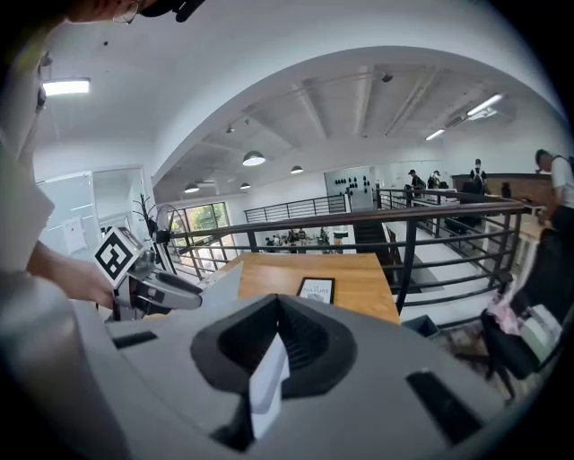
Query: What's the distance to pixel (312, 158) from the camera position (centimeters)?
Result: 589.8 cm
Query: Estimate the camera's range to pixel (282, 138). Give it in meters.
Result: 4.629 m
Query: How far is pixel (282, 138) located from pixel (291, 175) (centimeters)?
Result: 216.9 cm
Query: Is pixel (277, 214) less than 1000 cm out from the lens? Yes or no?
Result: yes
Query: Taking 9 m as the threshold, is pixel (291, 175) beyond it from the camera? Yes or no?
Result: no
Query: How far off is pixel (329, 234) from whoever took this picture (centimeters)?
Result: 686.7 cm
